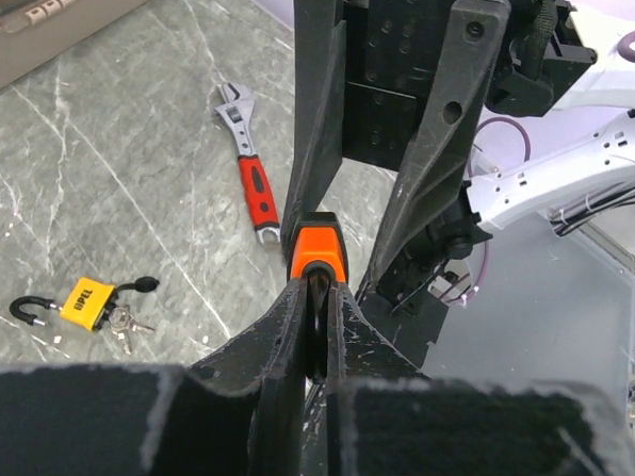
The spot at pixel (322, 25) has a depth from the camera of 20.5 cm.
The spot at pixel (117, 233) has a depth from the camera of 52.5 cm.
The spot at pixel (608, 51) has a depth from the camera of 31.9 cm.
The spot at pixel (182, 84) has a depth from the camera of 64.3 cm.
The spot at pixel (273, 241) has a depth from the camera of 59.3 cm.
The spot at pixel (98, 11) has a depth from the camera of 57.8 cm.
